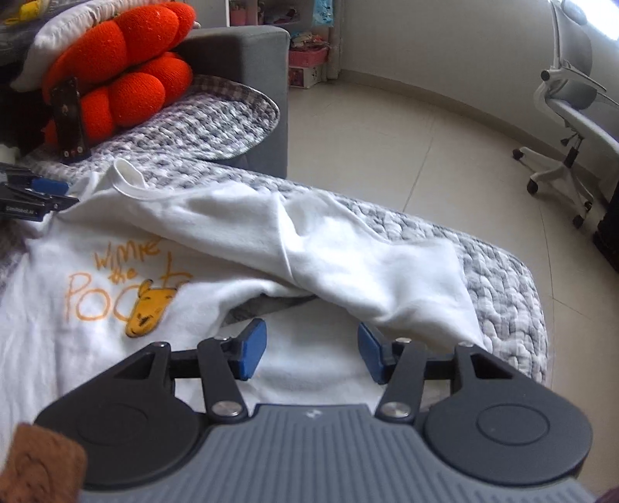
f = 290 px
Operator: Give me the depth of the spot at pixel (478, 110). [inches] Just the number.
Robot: 57.2
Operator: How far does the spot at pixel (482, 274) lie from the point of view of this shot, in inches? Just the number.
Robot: 9.0
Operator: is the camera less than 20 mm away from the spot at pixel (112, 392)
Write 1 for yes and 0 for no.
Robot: 0
